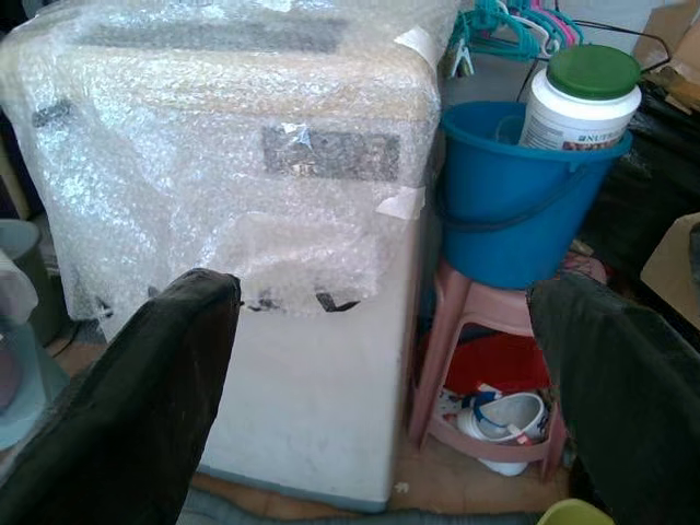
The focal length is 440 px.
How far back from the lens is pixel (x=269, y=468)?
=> 34.8 in
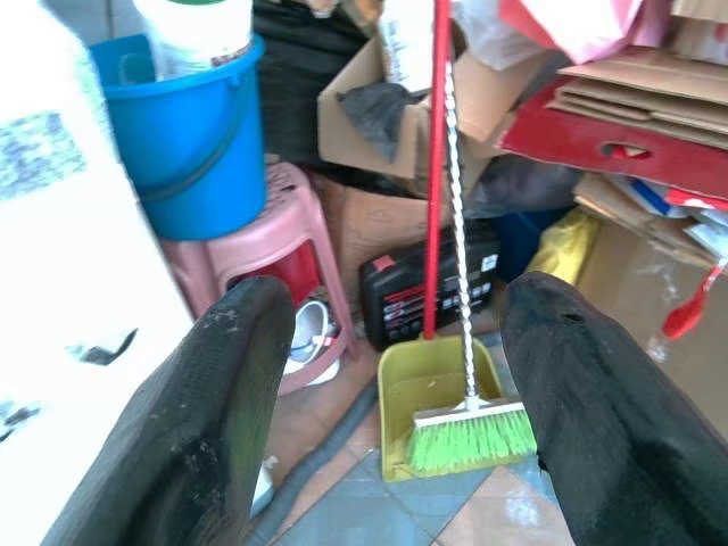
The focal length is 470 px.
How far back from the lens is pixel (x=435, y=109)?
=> 26.9 in
